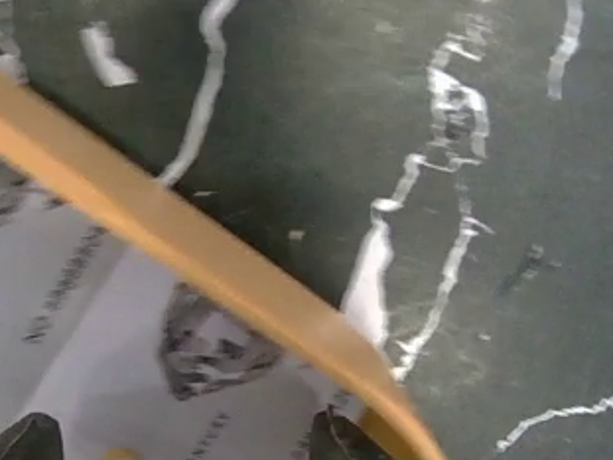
**Question:** What's the distance from my viewpoint to point (432, 257)?
**Answer:** roughly 16.3 centimeters

**Question:** What's the range from the camera to point (123, 336)?
**Answer:** roughly 14.5 centimeters

**Question:** Distance of point (271, 72) from the lens?
**Answer:** roughly 15.2 centimeters

